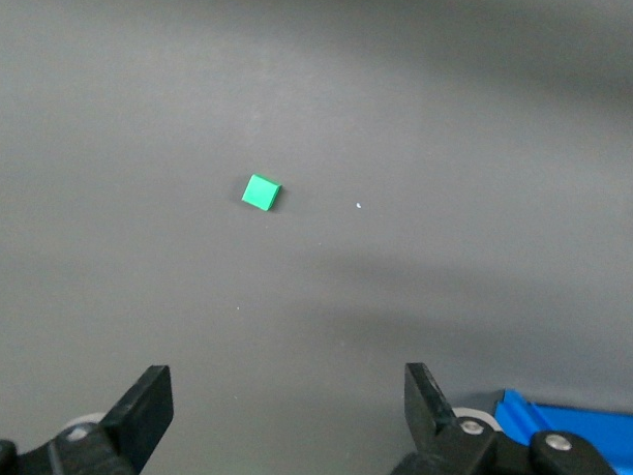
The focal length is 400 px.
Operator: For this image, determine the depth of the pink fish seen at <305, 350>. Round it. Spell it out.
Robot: no pink fish visible
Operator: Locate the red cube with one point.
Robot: not found
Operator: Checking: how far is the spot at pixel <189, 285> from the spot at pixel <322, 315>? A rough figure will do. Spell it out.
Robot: one hundred ninety-five millimetres
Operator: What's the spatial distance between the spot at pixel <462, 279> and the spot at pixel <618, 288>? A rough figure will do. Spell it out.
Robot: two hundred twelve millimetres
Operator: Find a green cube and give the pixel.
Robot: <261, 191>
